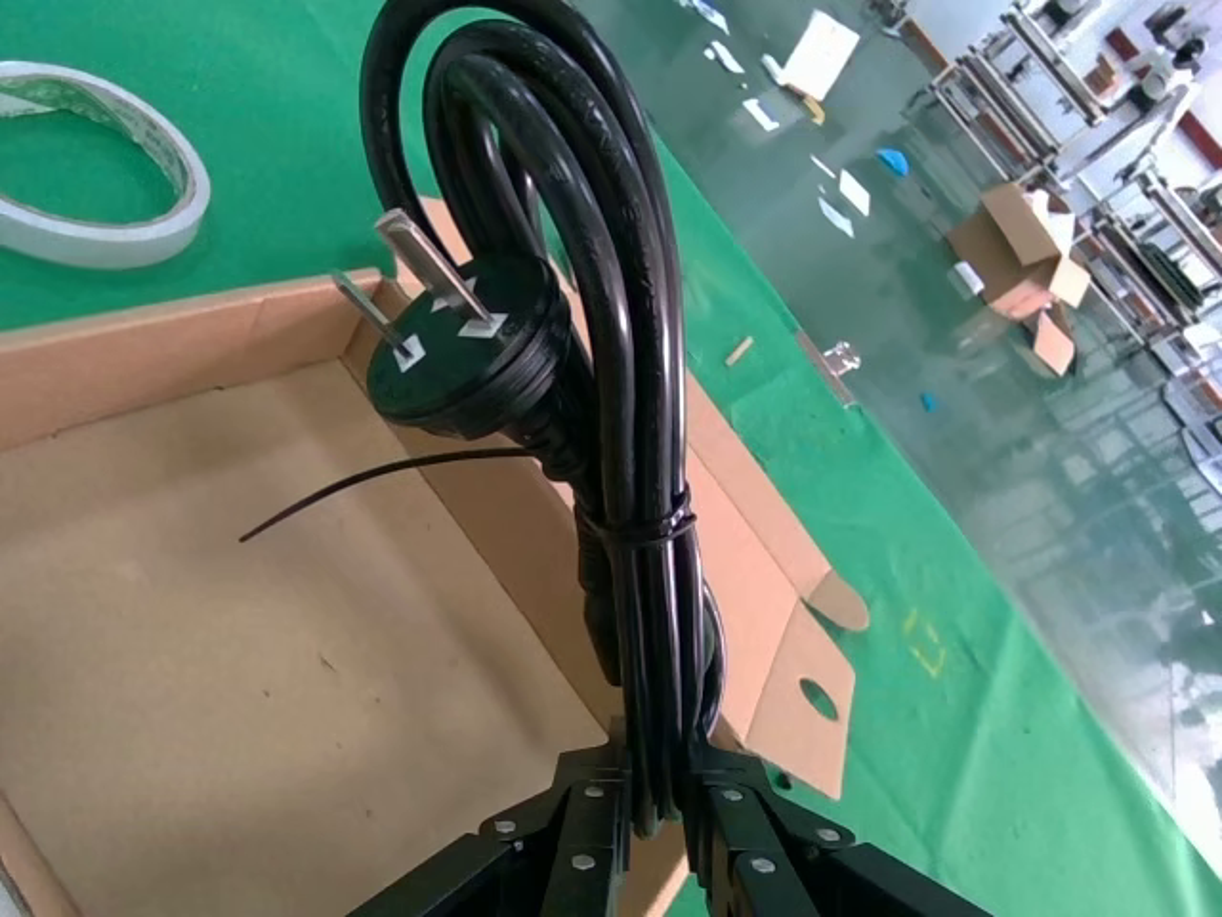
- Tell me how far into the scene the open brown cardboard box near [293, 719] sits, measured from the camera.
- About 9.5 in.
